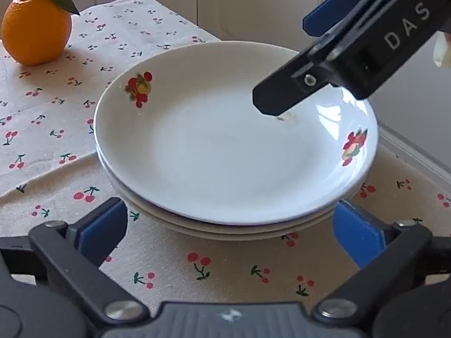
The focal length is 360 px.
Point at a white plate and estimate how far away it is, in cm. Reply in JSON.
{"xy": [182, 133], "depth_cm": 25.9}
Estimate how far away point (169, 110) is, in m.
0.271
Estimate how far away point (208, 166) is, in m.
0.239
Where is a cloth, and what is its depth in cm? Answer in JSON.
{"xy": [0, 151], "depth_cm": 25.0}
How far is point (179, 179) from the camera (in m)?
0.226
